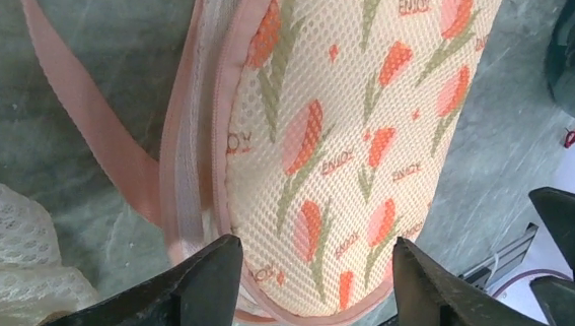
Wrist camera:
Measured from the camera, the closer of the point at column 278, row 191 and the point at column 392, row 197 is the point at column 278, row 191.
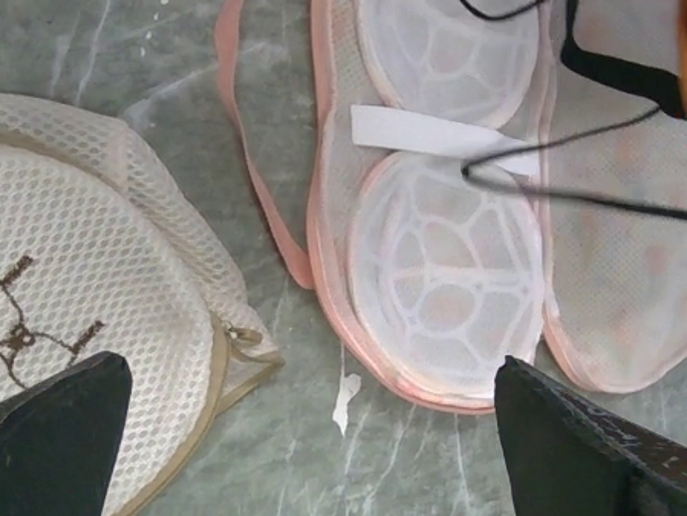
Measured from the camera, the closer of the point at column 159, row 284 and the point at column 660, row 48 is the point at column 159, row 284.
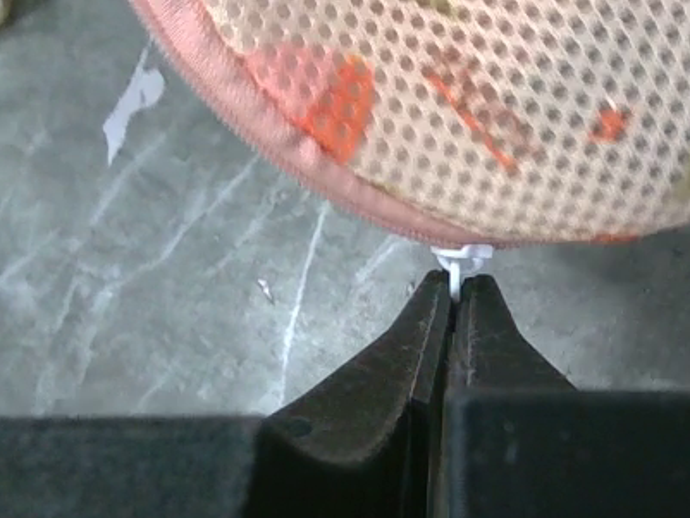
Measured from the camera, the closer of the point at column 246, row 465 and the point at column 188, row 160 is the point at column 246, row 465.
